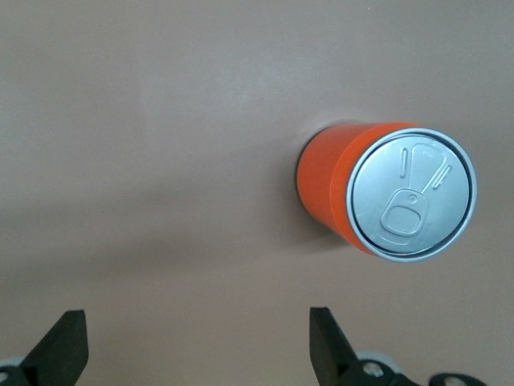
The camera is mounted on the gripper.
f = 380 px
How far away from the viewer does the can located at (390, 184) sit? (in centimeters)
45.2
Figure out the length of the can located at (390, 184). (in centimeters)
25.2
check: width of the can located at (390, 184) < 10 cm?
No
